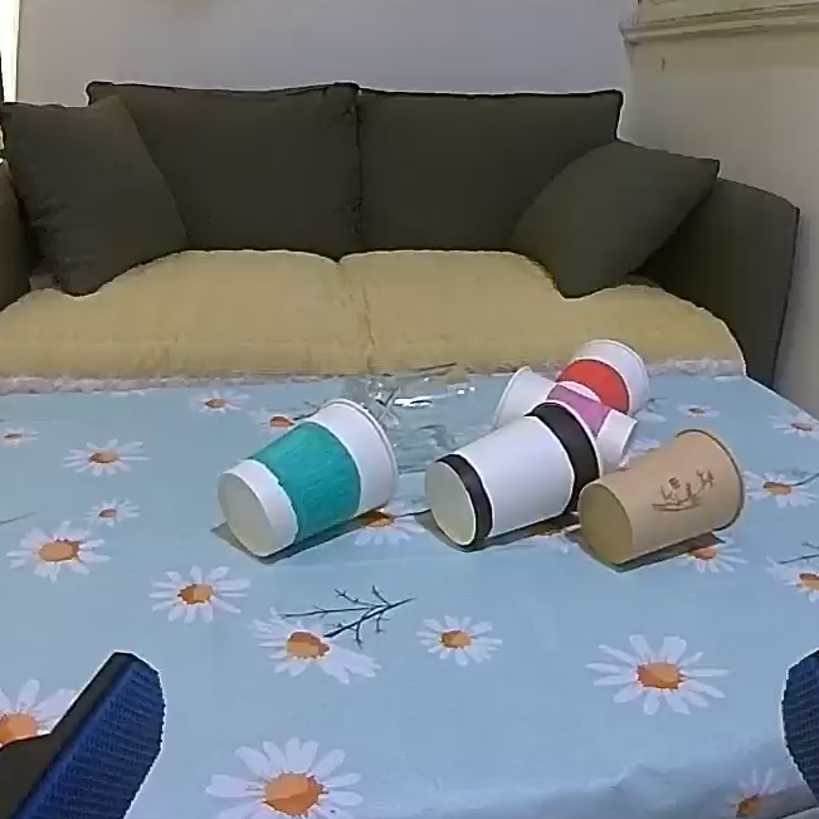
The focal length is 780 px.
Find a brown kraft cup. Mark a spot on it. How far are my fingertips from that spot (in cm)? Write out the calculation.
Where the fingertips would meet: pixel (477, 648), depth ≈ 13.1 cm
Brown kraft cup: pixel (661, 497), depth ≈ 44.8 cm
Ahead = object depth − fingertip depth = 44.8 − 13.1 = 31.7 cm
Right of the fingertips ≈ 10.7 cm
Down from the fingertips ≈ -0.4 cm
Distance = √(ahead² + right² + down²) = √(31.7² + 10.7² + (-0.4)²) = 33.5 cm
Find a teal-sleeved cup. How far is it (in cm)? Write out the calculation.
Pixel: (308, 493)
Edge pixels: (226, 527), (385, 437)
Size in pixels = √((385 − 226)² + (527 − 437)²) = 183 px
Real size ≈ 11.0 cm
Distance = focal length × real size ÷ size in pixels = 780 × 11.0 ÷ 183 = 46.9 cm
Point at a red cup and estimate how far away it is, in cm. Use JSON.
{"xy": [598, 380], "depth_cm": 61.0}
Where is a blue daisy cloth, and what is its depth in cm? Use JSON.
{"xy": [350, 648], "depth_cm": 37.4}
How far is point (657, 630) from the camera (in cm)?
40.2
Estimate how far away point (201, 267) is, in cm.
122.6
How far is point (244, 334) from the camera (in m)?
1.020
